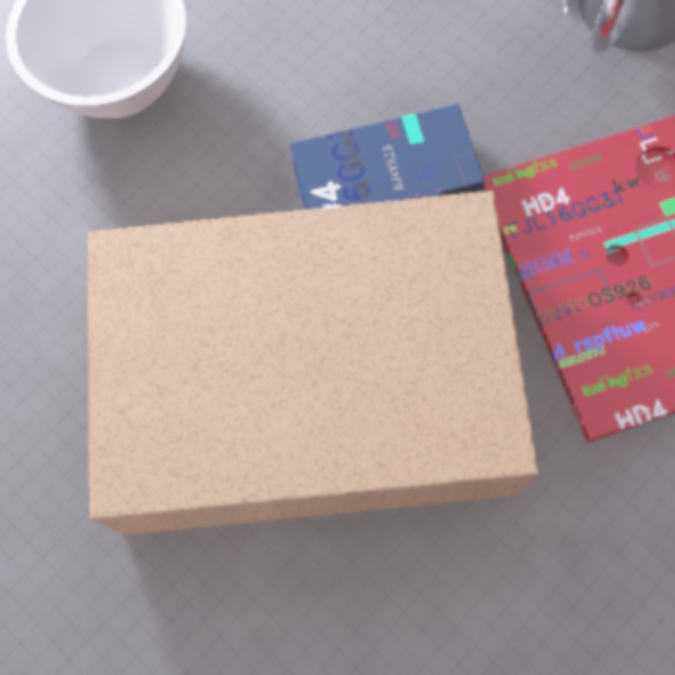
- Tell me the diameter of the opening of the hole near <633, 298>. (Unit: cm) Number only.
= 0.8
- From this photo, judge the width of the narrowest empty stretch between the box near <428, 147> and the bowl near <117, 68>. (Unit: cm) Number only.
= 7.6
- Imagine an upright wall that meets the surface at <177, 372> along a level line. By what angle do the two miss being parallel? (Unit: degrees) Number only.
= 90
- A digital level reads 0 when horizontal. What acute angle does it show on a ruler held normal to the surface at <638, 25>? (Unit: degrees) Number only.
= 0
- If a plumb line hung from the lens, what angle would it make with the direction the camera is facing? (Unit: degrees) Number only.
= 19
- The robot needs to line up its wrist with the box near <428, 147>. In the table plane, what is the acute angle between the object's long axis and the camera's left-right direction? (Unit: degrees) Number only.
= 14
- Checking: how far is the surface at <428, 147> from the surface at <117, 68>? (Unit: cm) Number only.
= 19.8
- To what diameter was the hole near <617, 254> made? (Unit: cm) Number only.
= 1.3
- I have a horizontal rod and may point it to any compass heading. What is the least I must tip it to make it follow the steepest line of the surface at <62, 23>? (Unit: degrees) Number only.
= 64
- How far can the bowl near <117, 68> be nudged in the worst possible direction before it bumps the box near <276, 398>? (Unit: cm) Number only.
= 7.9
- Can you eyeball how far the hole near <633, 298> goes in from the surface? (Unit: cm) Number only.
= 0.4
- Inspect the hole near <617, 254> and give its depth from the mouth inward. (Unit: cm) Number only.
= 0.6
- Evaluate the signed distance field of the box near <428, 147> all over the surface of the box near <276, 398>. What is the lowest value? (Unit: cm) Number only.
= 0.6
